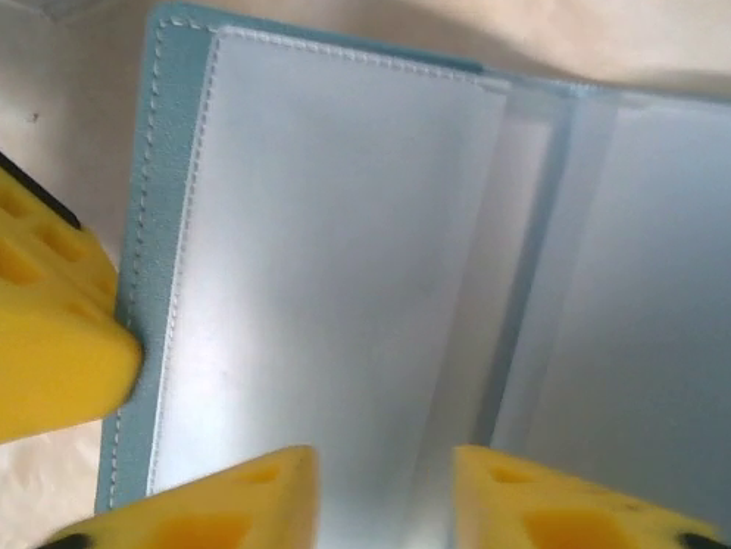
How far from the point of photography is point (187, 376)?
116 mm

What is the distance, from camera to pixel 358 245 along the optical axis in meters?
0.107

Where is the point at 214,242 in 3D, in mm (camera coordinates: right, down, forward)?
(-29, -6, 112)

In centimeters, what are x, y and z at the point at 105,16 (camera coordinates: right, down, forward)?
(-7.8, -7.8, 17.3)

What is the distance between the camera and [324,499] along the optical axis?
0.382 ft

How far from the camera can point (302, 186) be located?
0.106 metres

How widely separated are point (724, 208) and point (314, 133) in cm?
6.9

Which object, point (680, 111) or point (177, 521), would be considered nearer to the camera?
point (177, 521)

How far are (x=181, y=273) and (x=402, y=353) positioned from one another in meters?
0.045

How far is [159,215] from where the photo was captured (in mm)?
113

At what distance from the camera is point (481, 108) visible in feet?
0.330

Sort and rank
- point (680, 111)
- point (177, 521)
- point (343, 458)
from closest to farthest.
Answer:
1. point (177, 521)
2. point (680, 111)
3. point (343, 458)

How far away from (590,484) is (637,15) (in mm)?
76

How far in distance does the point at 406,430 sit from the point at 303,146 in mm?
57

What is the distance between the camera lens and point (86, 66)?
178 mm

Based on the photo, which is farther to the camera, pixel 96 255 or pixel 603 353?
pixel 96 255

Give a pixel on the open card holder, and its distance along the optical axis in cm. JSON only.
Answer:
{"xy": [340, 265], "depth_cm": 10.8}

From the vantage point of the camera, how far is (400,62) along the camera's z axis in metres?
0.100
